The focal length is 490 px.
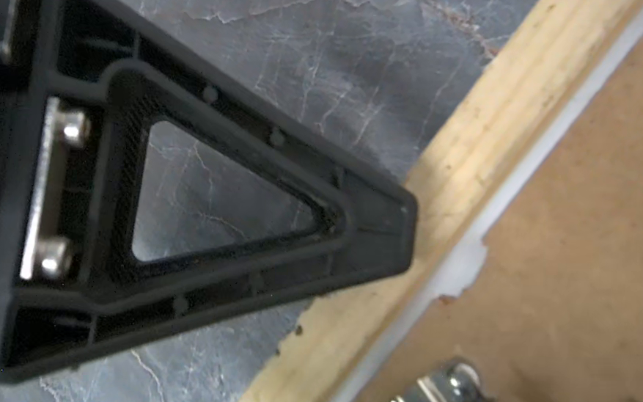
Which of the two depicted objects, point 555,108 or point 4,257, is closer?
point 4,257

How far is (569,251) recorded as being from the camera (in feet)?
0.395

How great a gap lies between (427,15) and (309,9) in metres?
0.037

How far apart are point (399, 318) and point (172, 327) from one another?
0.173ft

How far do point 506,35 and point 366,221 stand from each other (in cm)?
6.6

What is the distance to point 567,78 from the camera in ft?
0.389

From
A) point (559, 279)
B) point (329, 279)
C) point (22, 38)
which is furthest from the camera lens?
point (559, 279)

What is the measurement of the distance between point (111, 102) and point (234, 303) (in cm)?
4.1

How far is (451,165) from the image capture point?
123 millimetres

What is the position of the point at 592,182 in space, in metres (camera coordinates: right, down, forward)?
(0.054, -0.004, 0.122)

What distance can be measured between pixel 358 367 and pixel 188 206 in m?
0.075

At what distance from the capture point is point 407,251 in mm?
104

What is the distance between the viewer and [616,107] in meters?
0.124

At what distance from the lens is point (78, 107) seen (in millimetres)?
77

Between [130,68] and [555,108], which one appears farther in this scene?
[555,108]

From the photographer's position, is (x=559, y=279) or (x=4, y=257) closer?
(x=4, y=257)

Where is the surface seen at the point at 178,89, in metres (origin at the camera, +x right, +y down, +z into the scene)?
(-0.025, -0.019, 0.085)

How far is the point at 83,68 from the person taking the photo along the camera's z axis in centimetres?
8.1

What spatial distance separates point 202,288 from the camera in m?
0.092

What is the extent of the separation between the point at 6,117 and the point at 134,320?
0.040 meters

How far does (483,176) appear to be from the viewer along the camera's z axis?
0.392 feet

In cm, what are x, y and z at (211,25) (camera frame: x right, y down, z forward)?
(-4.0, -6.1, 17.7)

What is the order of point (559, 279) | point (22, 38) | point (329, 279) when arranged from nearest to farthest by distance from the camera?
point (22, 38) < point (329, 279) < point (559, 279)
